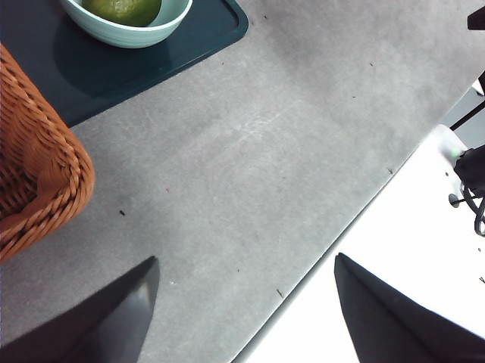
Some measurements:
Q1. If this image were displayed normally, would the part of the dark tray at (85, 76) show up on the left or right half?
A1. left

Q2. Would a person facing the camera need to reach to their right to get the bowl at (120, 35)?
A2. yes

